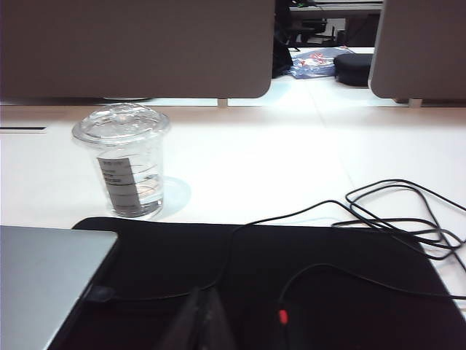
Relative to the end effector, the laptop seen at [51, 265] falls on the left.
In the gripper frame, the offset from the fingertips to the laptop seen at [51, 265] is 150 mm to the left, 130 mm down and 133 mm forward.
